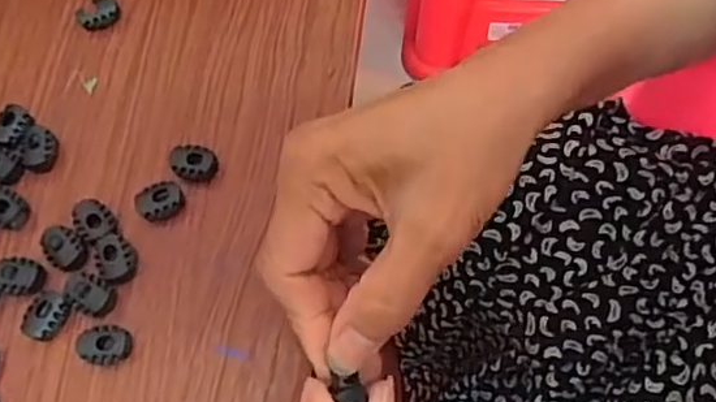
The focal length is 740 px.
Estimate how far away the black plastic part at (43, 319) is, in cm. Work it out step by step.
Opposite edges: (61, 292), (33, 340)
Actual size ≈ 2.5 cm
Size in the image = sqrt((61 - 33)^2 + (340 - 292)^2) = 56 px
Depth = focal length * actual size / size in the image = 740 * 2.5 / 56 = 33.0 cm
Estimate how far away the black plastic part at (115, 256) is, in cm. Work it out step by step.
Opposite edges: (115, 234), (115, 285)
Actual size ≈ 2.4 cm
Size in the image = 285 - 234 = 51 px
Depth = focal length * actual size / size in the image = 740 * 2.4 / 51 = 34.8 cm
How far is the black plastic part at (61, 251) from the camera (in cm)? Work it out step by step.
Opposite edges: (41, 247), (88, 247)
Actual size ≈ 2.3 cm
Size in the image = 88 - 41 = 47 px
Depth = focal length * actual size / size in the image = 740 * 2.3 / 47 = 36.2 cm
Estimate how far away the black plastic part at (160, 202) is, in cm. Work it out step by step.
Opposite edges: (134, 201), (186, 201)
Actual size ≈ 2.5 cm
Size in the image = 186 - 134 = 52 px
Depth = focal length * actual size / size in the image = 740 * 2.5 / 52 = 35.6 cm
